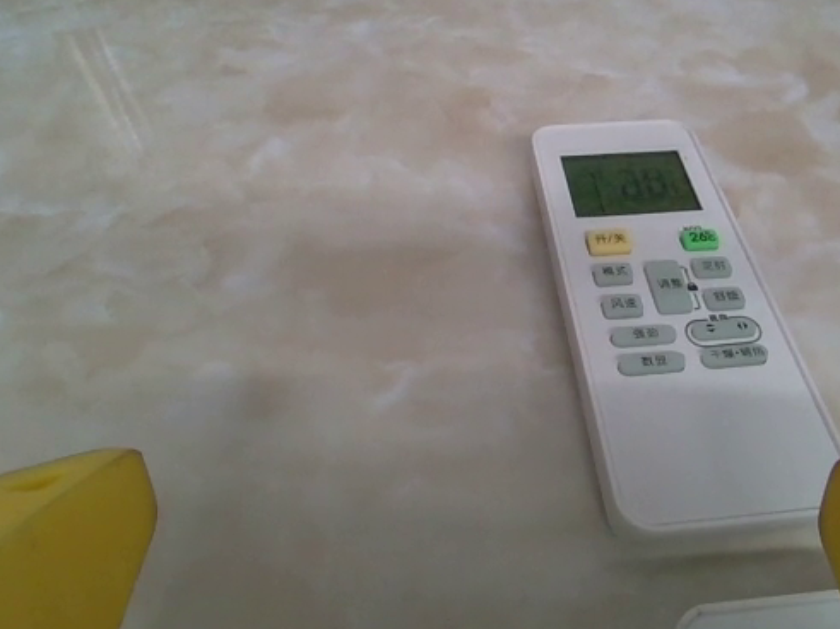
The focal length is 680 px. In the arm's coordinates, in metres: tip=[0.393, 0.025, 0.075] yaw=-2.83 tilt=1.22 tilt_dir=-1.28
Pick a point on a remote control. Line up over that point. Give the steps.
Remote control: at (674, 340)
Going straight down, the gripper lands at: (472, 618)
Gap right in the image ≈ 0.049 m
Gap up in the image ≈ 0.059 m
Image right, in the arm's axes = (cos(yaw), sin(yaw)) = (cos(-2.83), sin(-2.83)) = (-0.952, -0.307)
Image up, in the arm's axes = (-sin(yaw), cos(yaw)) = (0.307, -0.952)
Move = gap right × image right + gap up × image up = 0.049 × (-0.952, -0.307) + 0.059 × (0.307, -0.952) = (-0.029, -0.071) m
New position = tip + move = (0.393, 0.025) + (-0.029, -0.071) = (0.364, -0.046) m
Distance to move = √((-0.029)² + (-0.071)²) = 0.077 m
Lined up already (within 0.02 m)? 0.077 ≥ 0.02, so no
